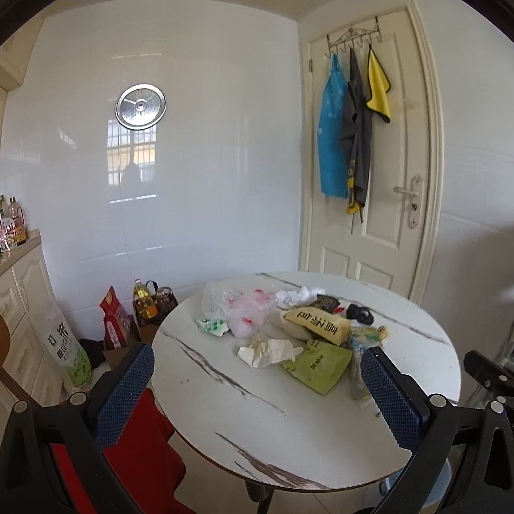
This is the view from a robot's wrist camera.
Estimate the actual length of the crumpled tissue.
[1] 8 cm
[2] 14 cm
1

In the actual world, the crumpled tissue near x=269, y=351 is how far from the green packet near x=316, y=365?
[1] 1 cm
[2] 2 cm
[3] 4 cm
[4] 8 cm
4

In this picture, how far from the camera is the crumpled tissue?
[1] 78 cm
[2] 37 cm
2

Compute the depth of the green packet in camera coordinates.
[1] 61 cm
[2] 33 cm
2

